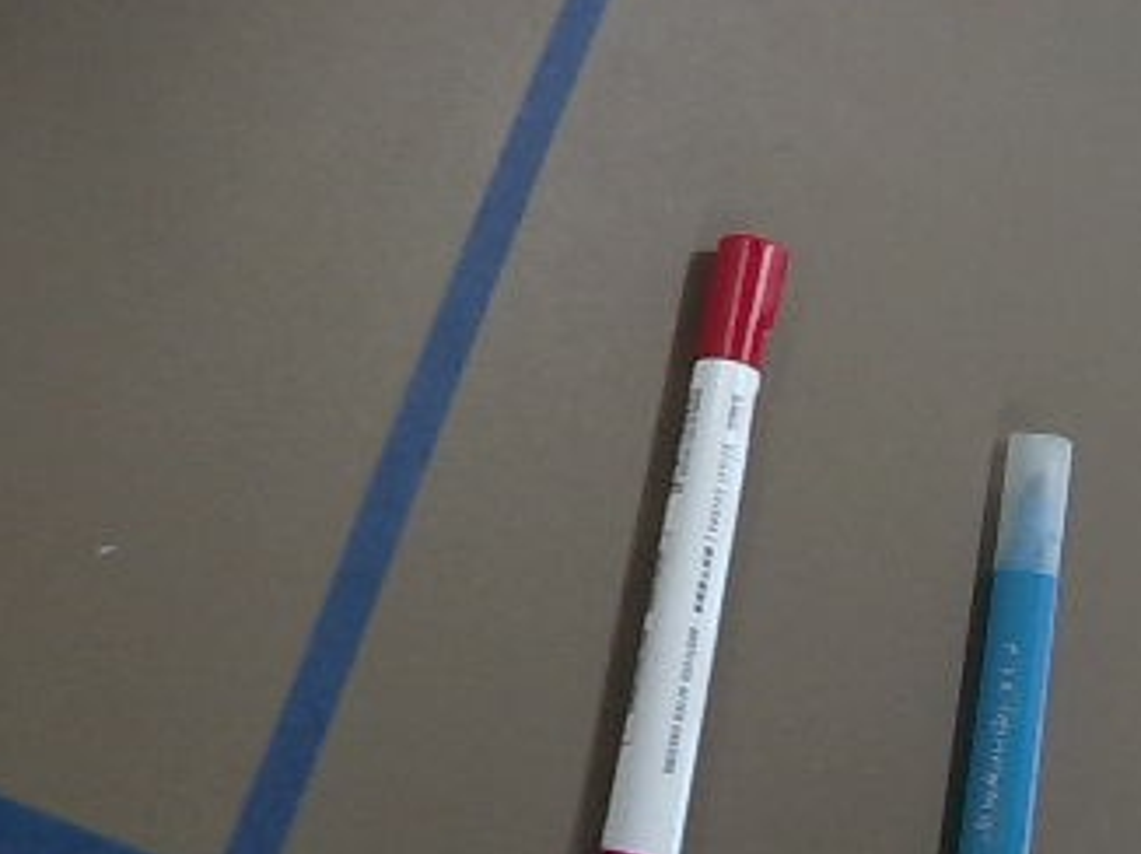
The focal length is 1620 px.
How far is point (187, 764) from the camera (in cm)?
29.1
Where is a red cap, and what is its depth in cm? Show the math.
Position in the image: (750, 264)
Edge pixels: (731, 359), (758, 236)
Size in the image = √((758 - 731)² + (359 - 236)²) = 126 px
Physical size ≈ 3.0 cm
Distance from the camera = focal length × physical size / size in the image = 1620 × 3.0 / 126 = 38.6 cm
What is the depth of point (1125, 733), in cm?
40.9
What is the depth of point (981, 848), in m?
0.368
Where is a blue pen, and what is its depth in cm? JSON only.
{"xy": [1037, 481], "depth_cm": 40.3}
